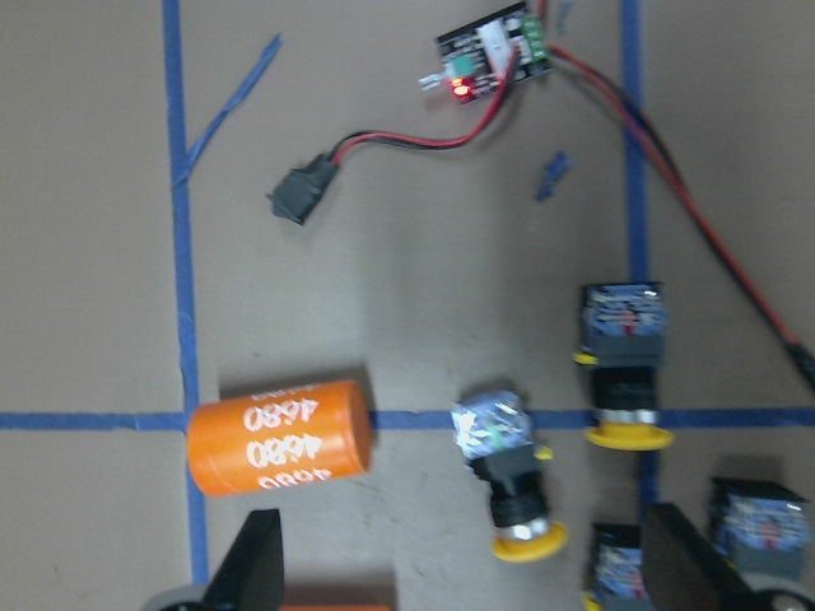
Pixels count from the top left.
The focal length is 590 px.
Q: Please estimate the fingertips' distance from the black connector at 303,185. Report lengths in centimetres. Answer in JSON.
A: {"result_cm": 19.5}
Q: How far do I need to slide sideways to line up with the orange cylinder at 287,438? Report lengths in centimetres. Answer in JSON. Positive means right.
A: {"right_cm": -7.1}
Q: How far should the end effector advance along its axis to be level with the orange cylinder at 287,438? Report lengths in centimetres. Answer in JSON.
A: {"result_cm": 11.3}
